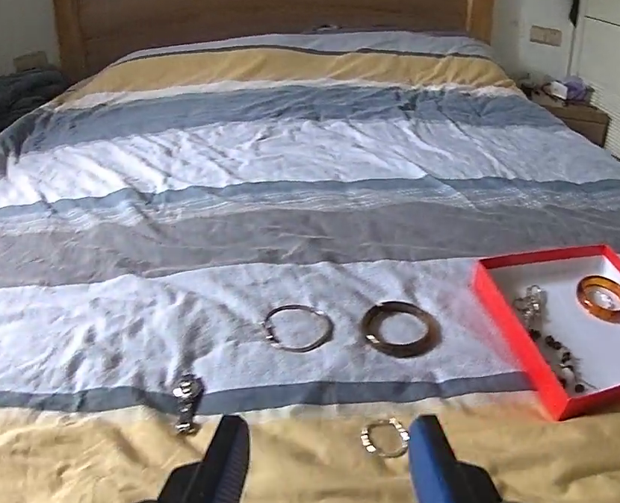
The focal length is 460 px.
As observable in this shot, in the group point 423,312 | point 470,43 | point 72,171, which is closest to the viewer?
point 423,312

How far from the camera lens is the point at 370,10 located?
1.699 metres

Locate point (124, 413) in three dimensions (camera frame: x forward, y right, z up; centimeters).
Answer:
(36.8, -16.8, -14.1)

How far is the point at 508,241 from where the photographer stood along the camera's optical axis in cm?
58.9

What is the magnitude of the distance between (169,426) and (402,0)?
1.853 m

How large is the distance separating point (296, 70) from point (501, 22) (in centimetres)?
109.2

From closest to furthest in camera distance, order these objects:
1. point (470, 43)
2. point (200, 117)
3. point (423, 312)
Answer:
point (423, 312)
point (200, 117)
point (470, 43)

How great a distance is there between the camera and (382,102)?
117.1 centimetres

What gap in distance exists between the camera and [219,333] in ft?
1.490

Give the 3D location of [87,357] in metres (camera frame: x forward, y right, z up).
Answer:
(0.423, -0.230, -0.103)

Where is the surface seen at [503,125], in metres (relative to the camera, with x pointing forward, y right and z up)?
(1.082, 0.491, 0.338)

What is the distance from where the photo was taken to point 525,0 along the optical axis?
5.652ft

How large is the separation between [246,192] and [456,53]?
3.867 ft

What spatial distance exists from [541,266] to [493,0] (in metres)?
1.686

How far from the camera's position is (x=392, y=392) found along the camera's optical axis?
1.284 ft

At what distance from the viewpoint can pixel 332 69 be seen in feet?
4.656

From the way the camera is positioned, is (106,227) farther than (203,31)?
No

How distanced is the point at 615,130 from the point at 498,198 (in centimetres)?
143.8

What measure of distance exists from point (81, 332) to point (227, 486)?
433mm

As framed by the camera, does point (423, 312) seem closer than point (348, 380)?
No

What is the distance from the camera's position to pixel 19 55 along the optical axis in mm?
1670

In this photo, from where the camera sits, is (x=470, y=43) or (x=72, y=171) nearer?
(x=72, y=171)

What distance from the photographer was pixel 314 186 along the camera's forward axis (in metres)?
0.741
